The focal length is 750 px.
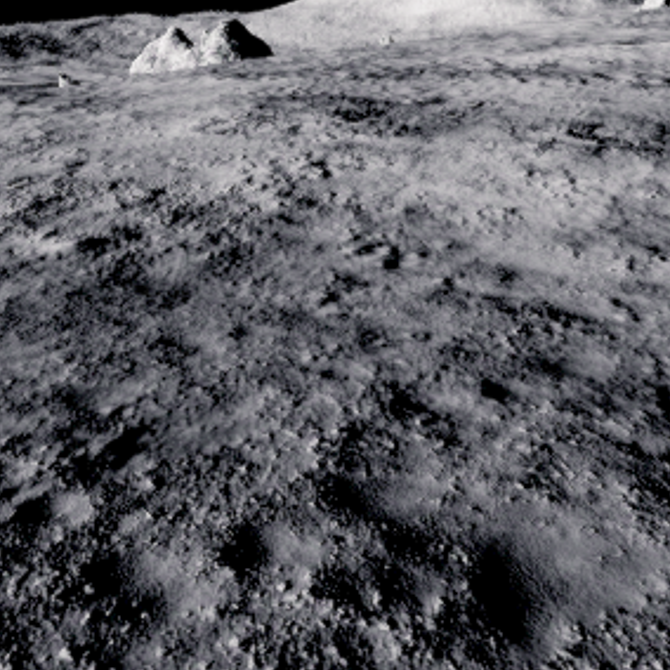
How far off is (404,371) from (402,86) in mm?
45282

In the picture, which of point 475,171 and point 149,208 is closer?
point 149,208

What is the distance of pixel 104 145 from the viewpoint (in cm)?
3484

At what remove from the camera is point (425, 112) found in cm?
3741

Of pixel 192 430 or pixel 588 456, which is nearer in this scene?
pixel 588 456

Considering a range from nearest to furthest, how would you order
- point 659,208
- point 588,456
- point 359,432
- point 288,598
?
point 288,598 < point 588,456 < point 359,432 < point 659,208

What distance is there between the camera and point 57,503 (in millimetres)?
6386

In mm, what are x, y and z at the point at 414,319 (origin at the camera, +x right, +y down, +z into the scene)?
(1179, -159, 11576)

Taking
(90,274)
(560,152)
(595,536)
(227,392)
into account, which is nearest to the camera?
(595,536)

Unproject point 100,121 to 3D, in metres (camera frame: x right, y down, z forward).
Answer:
(-13.46, -11.81, 44.97)

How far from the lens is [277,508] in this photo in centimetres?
624

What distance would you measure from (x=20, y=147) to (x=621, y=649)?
123 feet

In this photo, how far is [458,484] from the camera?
6579 millimetres

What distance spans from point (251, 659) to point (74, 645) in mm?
1152

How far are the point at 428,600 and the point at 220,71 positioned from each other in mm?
85120

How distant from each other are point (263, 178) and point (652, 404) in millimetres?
17913

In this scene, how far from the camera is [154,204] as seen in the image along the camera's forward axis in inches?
857

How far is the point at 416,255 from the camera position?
15.1m

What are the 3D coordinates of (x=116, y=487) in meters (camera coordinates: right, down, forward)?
(-1.98, 1.40, 6.65)

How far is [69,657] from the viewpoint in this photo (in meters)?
4.42

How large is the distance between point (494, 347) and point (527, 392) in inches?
66.4

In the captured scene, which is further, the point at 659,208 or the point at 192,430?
the point at 659,208

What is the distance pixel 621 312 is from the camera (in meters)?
11.4
